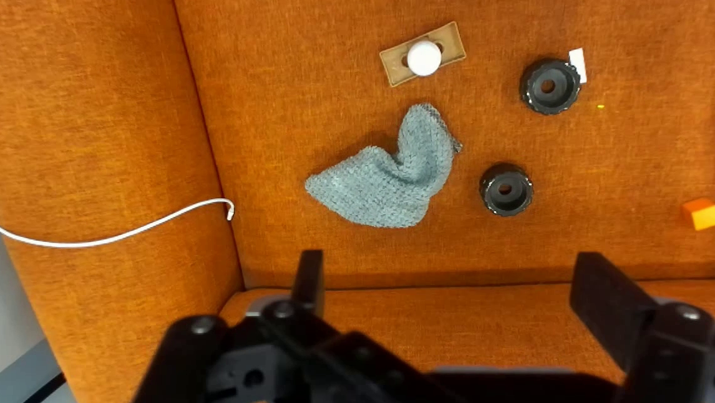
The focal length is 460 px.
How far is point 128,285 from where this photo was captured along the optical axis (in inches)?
20.68

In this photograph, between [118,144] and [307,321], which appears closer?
[307,321]

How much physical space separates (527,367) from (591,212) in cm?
21.2

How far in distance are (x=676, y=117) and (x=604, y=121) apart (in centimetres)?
7.7

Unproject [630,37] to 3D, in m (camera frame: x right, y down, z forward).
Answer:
(0.298, -0.179, 0.499)

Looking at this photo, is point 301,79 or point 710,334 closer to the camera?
point 710,334

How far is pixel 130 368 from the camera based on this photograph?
553 millimetres

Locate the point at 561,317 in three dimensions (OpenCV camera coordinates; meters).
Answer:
(0.240, 0.137, 0.532)

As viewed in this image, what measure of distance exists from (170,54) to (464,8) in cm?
34.0

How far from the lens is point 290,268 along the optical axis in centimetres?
64.8

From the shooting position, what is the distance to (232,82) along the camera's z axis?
0.56m

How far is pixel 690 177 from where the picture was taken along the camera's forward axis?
53.4 centimetres

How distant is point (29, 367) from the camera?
852mm

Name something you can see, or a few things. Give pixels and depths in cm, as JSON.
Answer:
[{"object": "tan tray", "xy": [453, 42], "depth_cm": 52.0}, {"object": "cloth", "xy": [397, 194], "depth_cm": 51.8}]

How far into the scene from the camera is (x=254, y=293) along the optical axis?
661 millimetres

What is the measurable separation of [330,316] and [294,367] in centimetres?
49.1

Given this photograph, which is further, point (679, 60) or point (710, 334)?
point (679, 60)

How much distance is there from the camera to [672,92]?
51.1 centimetres
